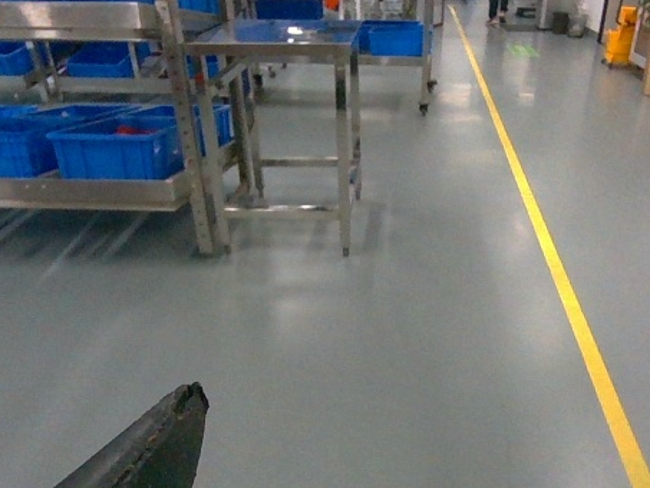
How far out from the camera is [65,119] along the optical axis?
8.119 feet

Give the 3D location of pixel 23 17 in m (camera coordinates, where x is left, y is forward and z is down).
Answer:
(0.868, 1.809, -0.654)

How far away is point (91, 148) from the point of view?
2.012m

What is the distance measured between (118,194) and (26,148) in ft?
1.173

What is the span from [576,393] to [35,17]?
6.163 feet

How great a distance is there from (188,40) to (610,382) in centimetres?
182.1

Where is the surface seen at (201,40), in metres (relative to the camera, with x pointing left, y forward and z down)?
(0.403, 2.001, -0.671)

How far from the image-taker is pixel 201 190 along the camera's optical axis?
2.159m

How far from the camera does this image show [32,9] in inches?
70.71

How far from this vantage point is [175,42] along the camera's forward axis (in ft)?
6.279

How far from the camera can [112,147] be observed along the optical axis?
6.568ft

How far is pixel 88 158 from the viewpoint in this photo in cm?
202.8

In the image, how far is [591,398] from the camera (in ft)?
4.805

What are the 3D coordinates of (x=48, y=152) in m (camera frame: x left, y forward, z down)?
(0.988, 2.200, -0.323)

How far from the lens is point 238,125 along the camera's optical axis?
267.0 centimetres

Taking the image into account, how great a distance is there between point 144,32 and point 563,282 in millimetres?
1608
